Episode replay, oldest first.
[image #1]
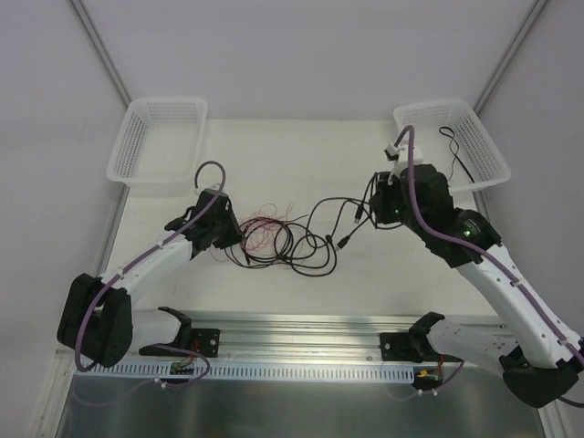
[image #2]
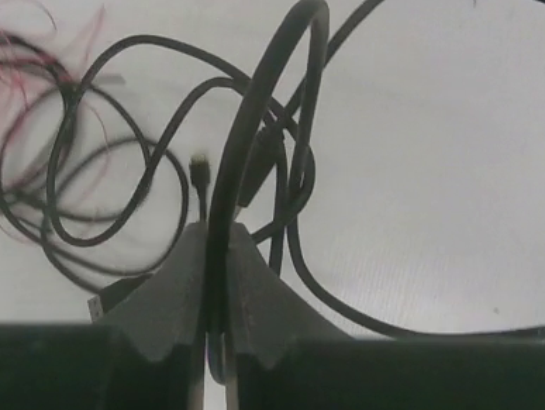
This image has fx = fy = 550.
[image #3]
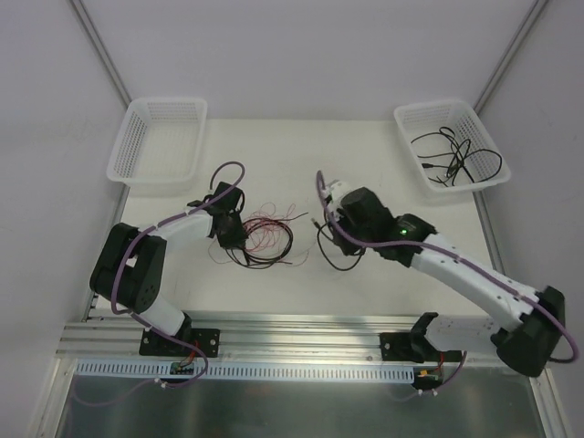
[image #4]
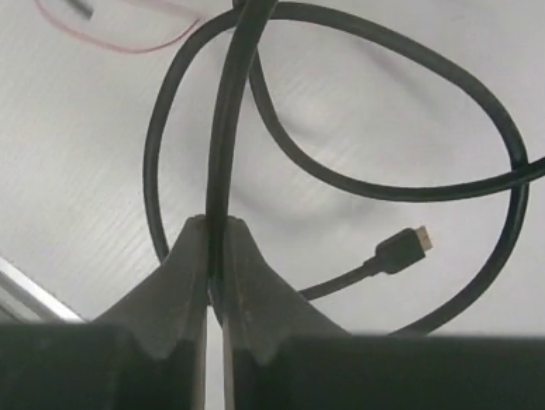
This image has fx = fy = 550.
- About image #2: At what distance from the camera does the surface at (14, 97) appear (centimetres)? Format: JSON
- {"estimate_cm": 45.7}
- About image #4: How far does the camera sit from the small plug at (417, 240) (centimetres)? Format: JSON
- {"estimate_cm": 29.0}
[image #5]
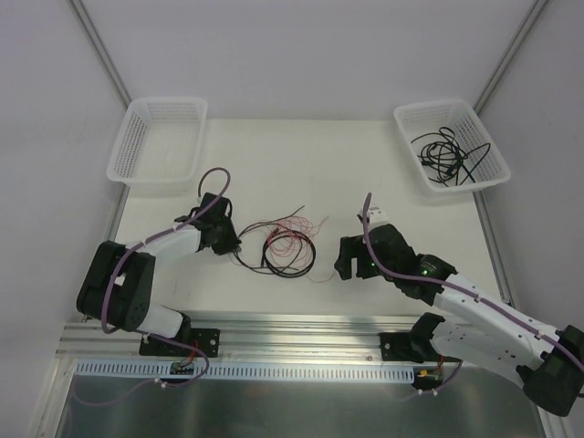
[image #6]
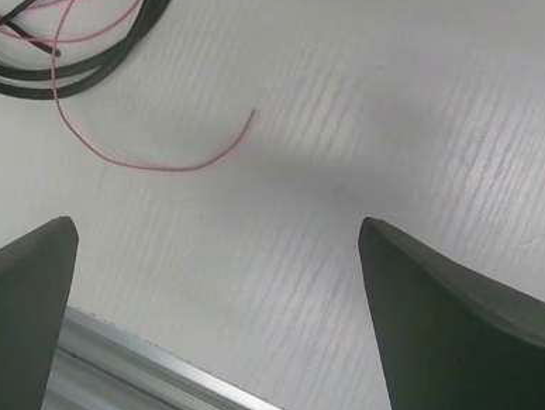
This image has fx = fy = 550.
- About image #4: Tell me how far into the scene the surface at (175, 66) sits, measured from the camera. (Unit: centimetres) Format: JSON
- {"estimate_cm": 27.5}
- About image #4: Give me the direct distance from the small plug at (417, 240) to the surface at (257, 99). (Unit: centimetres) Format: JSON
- {"estimate_cm": 11.0}
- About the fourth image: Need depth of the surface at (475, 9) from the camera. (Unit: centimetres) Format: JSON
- {"estimate_cm": 28.9}
